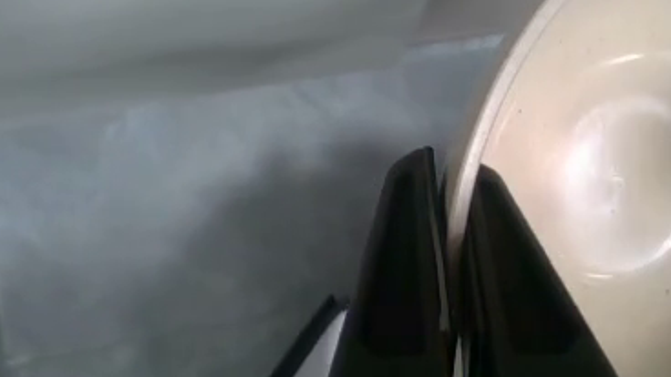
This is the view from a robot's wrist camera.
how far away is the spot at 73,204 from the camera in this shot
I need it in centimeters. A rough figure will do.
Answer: It's 63 centimeters away.
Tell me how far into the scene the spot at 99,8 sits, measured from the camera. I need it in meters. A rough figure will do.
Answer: That's 0.30 meters.
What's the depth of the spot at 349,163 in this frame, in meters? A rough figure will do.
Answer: The camera is 0.64 meters from the spot at 349,163.
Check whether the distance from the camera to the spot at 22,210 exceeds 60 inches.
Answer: Nope.
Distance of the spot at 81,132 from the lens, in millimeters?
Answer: The depth is 633 millimeters.
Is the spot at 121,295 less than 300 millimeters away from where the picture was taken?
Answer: Nope.
